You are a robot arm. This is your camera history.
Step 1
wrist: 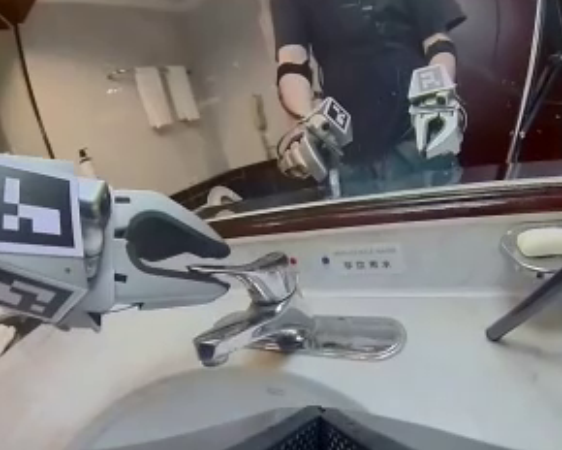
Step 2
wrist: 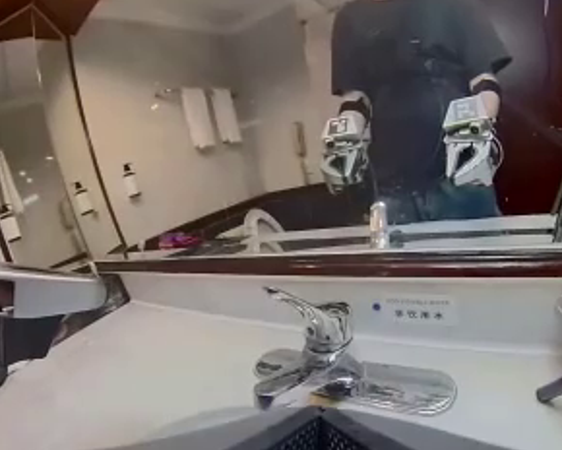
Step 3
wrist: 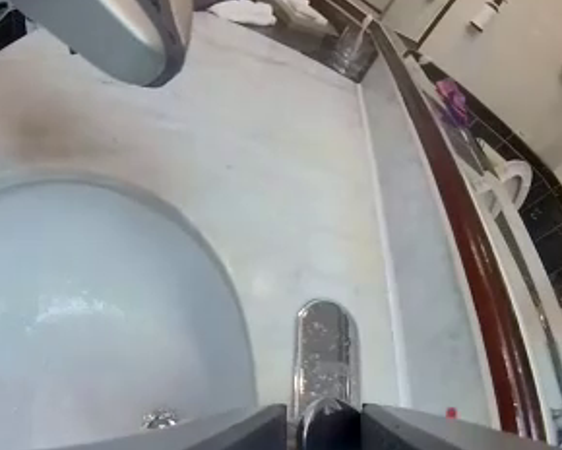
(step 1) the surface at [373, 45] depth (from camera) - 0.726 m
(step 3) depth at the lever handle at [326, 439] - 0.091 m
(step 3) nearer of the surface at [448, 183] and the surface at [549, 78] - The surface at [448, 183]
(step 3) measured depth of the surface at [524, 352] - 0.157 m
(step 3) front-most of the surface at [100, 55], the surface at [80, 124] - The surface at [100, 55]
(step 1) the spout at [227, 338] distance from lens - 0.242 m
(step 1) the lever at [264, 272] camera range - 0.297 m
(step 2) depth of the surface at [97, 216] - 1.314 m
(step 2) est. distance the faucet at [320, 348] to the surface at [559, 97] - 1.361 m
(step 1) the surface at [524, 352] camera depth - 0.200 m
